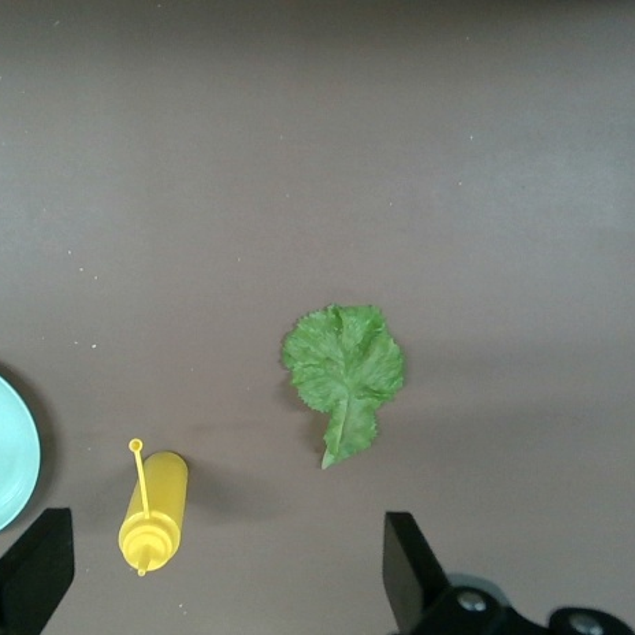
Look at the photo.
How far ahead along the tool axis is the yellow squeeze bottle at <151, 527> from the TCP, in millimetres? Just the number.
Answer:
226
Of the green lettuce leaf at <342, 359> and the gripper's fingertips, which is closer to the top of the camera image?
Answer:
the green lettuce leaf at <342, 359>
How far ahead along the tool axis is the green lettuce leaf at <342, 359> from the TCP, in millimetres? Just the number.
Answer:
372
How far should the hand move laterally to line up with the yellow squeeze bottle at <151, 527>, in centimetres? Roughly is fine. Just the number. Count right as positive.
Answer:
-8
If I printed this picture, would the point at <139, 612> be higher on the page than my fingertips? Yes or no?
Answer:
no
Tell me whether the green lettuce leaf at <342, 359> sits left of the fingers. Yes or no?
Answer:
no
